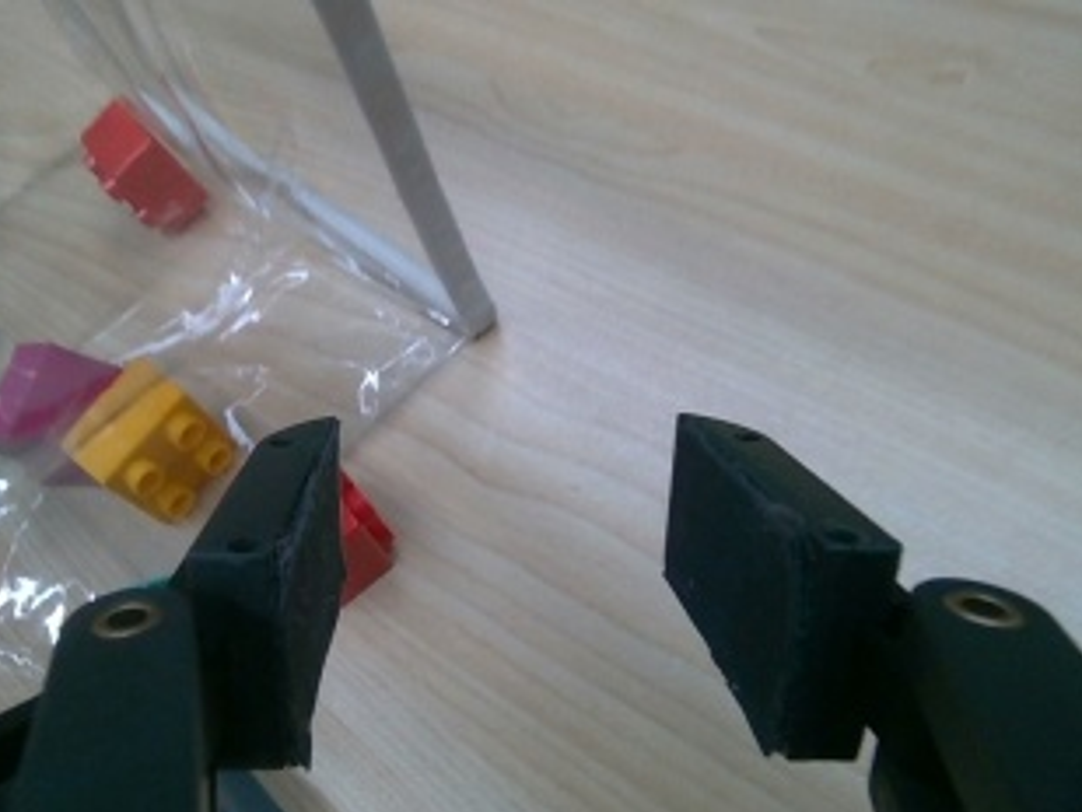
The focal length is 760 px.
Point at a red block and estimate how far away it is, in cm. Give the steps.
Pixel: (141, 176)
Edges: (112, 197), (167, 148)
Apparent size = sqrt((167 - 112)**2 + (197 - 148)**2) = 74 px
Real size ~ 2.4 cm
Depth = focal length * real size / apparent size = 760 * 2.4 / 74 = 24.6 cm
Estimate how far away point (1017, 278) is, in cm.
20.0
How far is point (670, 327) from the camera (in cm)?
21.4
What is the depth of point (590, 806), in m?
0.165
